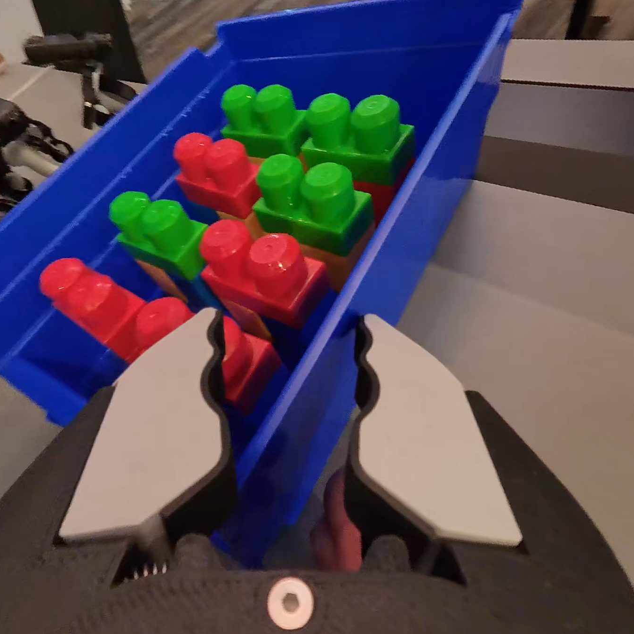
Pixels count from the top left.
- I'd like the distance from the camera to the spot at (x=63, y=297). Use cm.
- ~18.9 cm
- how far is it the spot at (x=384, y=414) to the spot at (x=63, y=297)
Use cm.
- ~18.3 cm
- depth from camera for the spot at (x=384, y=414)
Use cm.
- ~8.6 cm
- How far is the spot at (x=47, y=156) from me, looking through this camera in cm?
- ~60.0 cm
- Where along the depth axis is the spot at (x=194, y=33), counting from the camera in cm?
- ~301.4 cm
- How much is the distance from the spot at (x=194, y=33) to the spot at (x=394, y=97) in cm?
- ~356.5 cm
- How much deeper does the spot at (x=142, y=152) sit in the image than the spot at (x=54, y=504) in cm?
- ~20.0 cm
- From the spot at (x=47, y=156), how far is the spot at (x=142, y=152) in cm?
- ~48.7 cm
